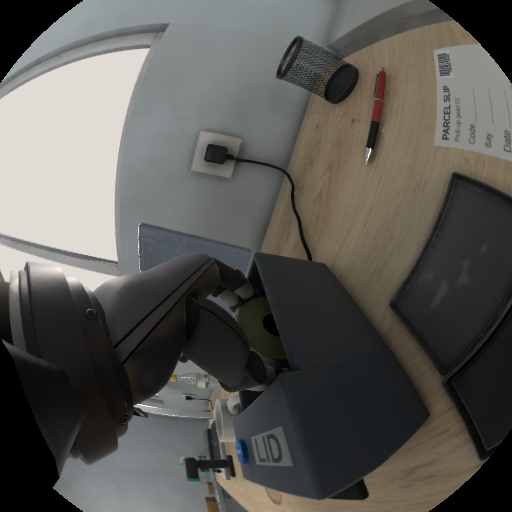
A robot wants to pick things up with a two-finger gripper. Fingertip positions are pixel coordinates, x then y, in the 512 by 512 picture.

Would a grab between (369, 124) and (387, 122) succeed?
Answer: Yes

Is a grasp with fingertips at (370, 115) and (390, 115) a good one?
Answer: Yes

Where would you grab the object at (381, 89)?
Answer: [[370, 113], [390, 109]]

